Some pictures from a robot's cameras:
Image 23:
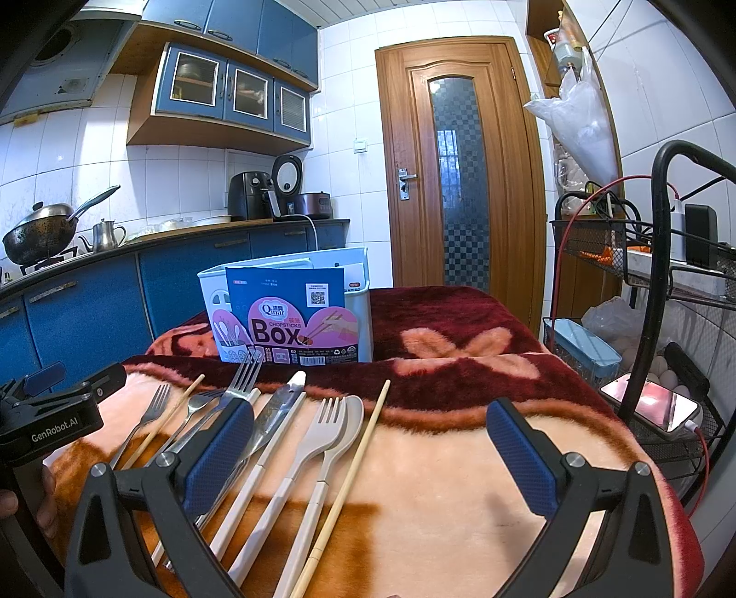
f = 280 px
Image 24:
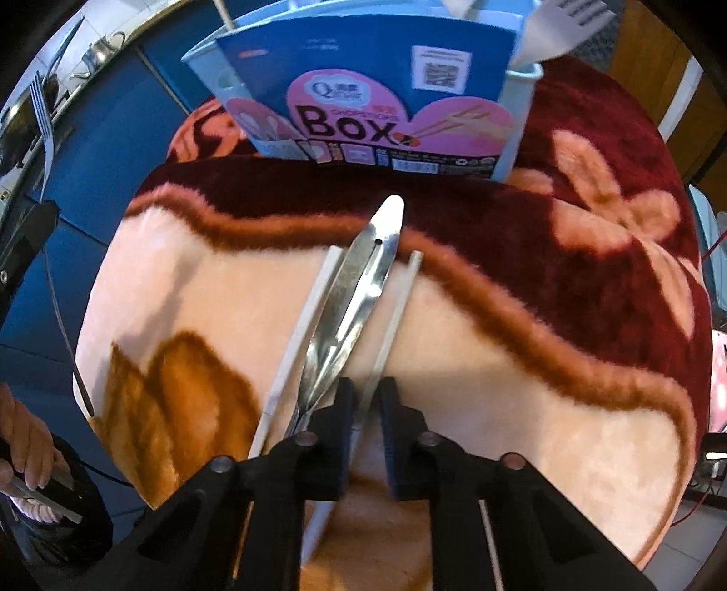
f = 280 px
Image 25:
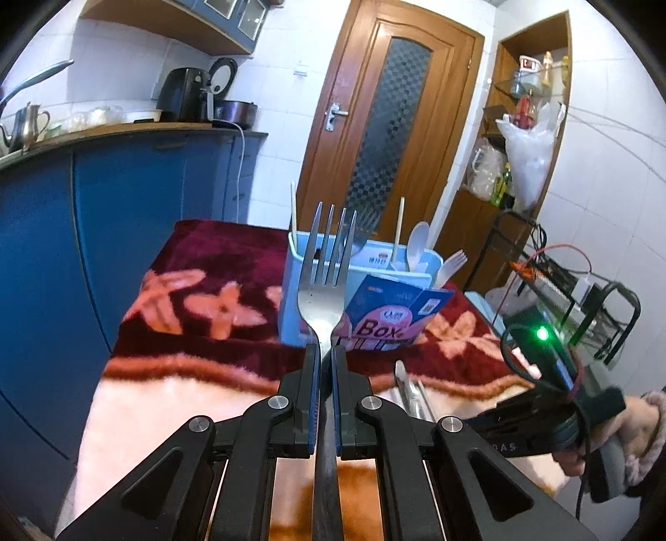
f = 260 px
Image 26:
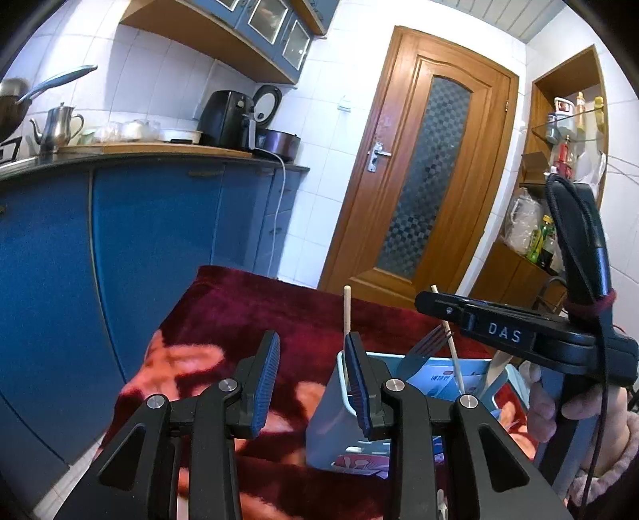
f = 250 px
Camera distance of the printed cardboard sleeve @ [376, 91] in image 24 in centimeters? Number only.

8.8

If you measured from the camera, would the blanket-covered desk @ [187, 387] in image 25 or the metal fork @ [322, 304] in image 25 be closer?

metal fork

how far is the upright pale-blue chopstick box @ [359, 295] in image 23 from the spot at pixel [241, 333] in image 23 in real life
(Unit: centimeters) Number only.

13.3

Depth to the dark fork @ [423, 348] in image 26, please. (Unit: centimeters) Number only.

17.5

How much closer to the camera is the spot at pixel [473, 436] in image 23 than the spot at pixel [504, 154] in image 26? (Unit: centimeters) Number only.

83.8

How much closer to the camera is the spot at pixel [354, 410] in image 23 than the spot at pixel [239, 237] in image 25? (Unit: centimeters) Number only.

26.3

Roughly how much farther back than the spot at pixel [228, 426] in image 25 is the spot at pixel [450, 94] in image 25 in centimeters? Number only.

101.2

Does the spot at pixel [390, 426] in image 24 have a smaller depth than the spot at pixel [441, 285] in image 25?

Yep.

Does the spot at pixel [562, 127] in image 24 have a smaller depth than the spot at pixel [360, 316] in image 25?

Yep.

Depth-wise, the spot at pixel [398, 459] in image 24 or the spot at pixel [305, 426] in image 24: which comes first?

spot at pixel [398, 459] in image 24

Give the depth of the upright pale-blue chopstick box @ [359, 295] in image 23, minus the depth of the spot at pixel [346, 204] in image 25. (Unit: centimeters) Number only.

-124.0

